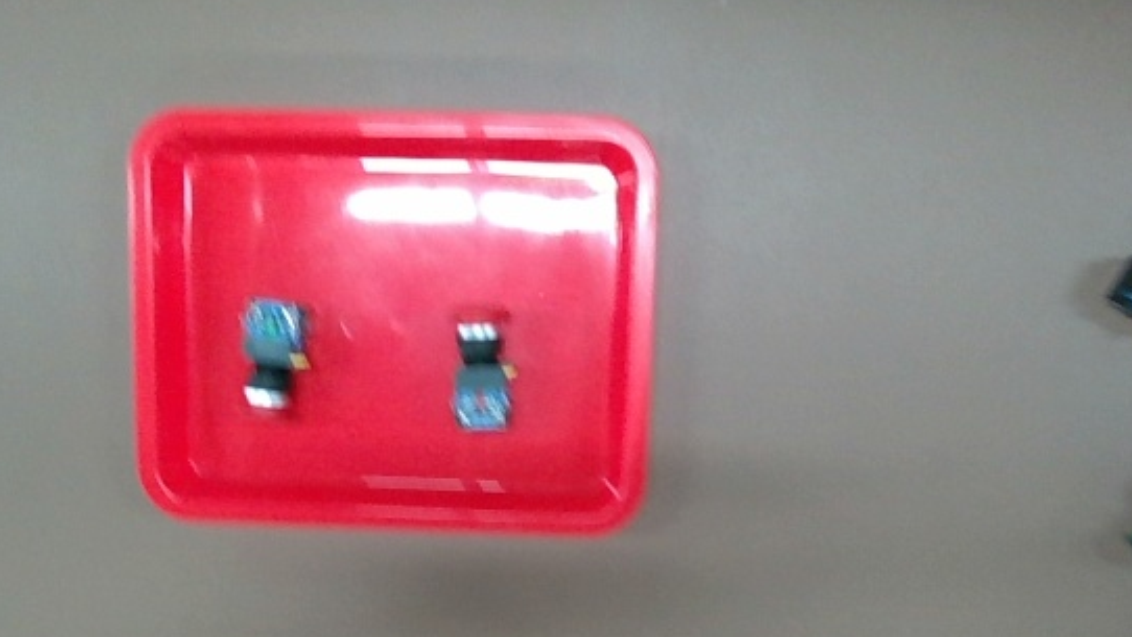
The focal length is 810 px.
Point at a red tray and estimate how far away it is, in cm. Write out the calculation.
Pixel: (408, 226)
Opposite edges: (135, 318), (650, 324)
Size in pixels = √((650 - 135)² + (324 - 318)²) = 515 px
True size ≈ 33.0 cm
Distance from the camera = focal length × true size / size in pixels = 810 × 33.0 / 515 = 51.9 cm
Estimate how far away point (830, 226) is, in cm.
52.6
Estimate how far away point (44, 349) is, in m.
0.552
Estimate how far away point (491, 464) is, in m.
0.552
